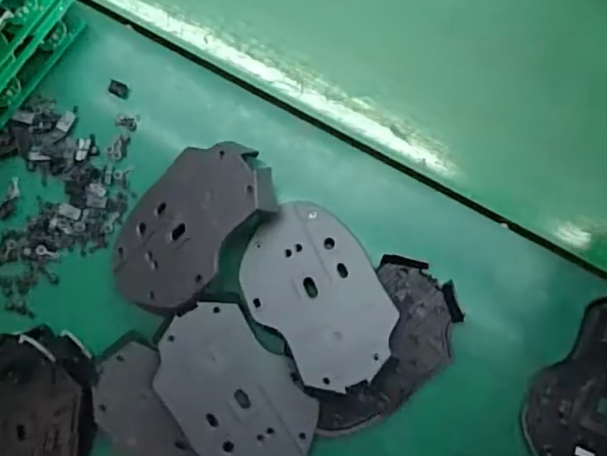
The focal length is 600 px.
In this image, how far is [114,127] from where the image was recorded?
38.5cm

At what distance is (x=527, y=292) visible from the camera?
0.352 m

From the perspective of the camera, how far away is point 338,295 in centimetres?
35.2

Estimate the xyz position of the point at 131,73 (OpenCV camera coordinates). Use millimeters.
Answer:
(-114, -102, 386)

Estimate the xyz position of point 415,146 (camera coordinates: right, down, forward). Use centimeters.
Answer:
(7.0, -5.1, 37.7)

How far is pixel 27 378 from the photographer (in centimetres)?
37.1

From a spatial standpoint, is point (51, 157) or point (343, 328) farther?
point (51, 157)

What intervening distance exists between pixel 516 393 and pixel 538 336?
0.035 m

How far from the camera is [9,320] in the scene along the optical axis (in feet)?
1.283

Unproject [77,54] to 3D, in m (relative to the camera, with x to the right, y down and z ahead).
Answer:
(-0.151, -0.116, 0.390)

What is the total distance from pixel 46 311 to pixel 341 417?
0.656 feet

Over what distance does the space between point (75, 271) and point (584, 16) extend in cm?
36.9

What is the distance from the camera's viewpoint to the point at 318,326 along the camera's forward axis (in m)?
0.351

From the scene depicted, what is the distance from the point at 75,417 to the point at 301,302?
15.7 cm

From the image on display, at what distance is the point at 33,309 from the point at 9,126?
0.403 feet

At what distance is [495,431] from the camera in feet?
1.157

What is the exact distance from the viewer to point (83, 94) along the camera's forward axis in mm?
390

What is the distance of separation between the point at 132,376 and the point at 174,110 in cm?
16.8

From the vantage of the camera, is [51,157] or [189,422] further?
[51,157]

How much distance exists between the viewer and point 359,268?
0.352 metres
